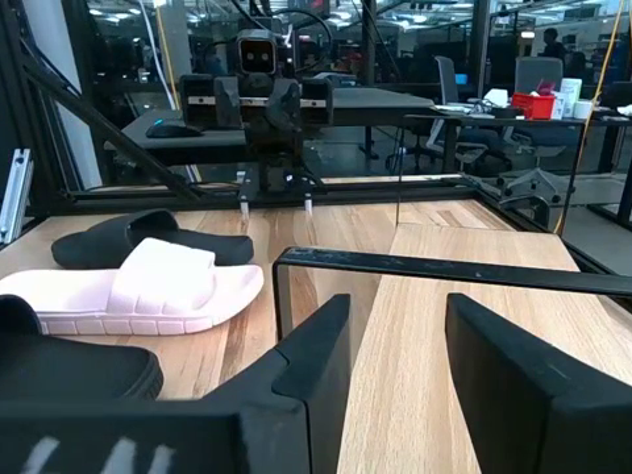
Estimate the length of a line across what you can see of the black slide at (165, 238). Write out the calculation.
Actual size ~ 22.9 cm
Edge pixels: (55, 241), (245, 236)
Size in the image = sqrt((245 - 55)**2 + (241 - 236)**2) = 190 px
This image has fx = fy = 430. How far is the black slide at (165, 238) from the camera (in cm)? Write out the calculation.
Depth = focal length * actual size / size in the image = 430 * 22.9 / 190 = 51.8 cm
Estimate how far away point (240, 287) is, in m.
0.437
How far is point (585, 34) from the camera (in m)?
3.491
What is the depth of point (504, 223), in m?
0.689
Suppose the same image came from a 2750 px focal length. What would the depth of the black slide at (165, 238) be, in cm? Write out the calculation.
Depth = focal length * actual size / size in the image = 2750 * 22.9 / 190 = 331.4 cm
